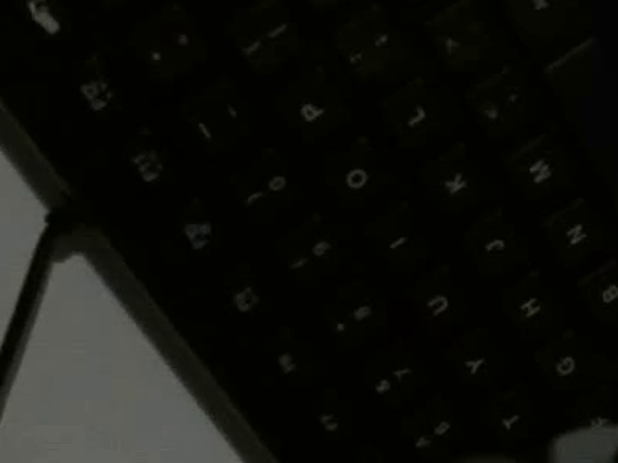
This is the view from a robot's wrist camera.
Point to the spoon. This image doesn't seem to have a spoon in it.
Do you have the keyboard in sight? Yes.
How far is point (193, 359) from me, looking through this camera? Roughly 30.4 centimetres.
